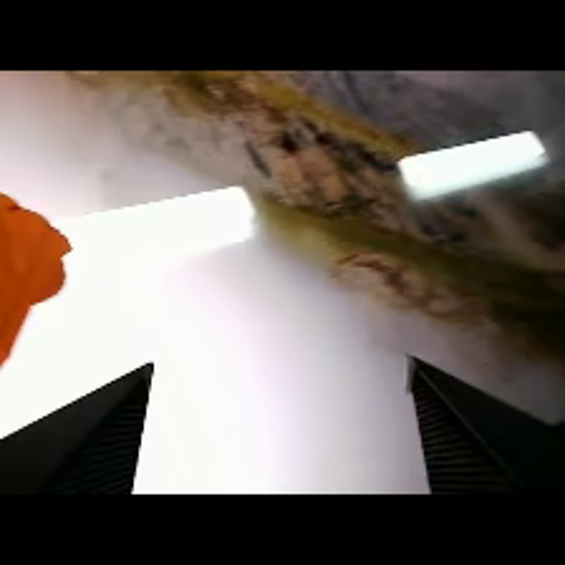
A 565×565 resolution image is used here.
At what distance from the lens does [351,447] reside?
435 millimetres

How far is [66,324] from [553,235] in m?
0.459

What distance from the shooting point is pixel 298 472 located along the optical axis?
16.37 inches

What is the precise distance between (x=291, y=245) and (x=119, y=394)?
1.175 ft

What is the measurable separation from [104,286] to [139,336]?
0.140 ft

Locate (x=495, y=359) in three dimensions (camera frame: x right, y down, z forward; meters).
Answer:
(0.195, 0.057, 0.509)

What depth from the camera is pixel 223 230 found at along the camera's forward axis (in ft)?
1.510

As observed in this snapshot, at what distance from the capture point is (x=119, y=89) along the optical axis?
47.1 cm

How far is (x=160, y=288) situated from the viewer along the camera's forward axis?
0.424 m

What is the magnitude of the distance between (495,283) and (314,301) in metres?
0.185

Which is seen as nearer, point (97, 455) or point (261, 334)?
point (97, 455)

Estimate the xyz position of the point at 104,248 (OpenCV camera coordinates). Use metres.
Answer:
(-0.110, -0.030, 0.421)

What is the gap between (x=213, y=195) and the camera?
0.468m

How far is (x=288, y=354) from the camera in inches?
17.46

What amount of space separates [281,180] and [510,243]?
23.1 cm

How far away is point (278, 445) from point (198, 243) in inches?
6.17

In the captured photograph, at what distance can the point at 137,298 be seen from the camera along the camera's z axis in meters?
0.415

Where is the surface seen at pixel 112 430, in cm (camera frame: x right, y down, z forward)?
(-3.1, 2.8, 12.3)

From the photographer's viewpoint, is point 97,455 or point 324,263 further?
point 324,263

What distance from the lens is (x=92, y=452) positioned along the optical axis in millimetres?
112

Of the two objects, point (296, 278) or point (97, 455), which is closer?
point (97, 455)
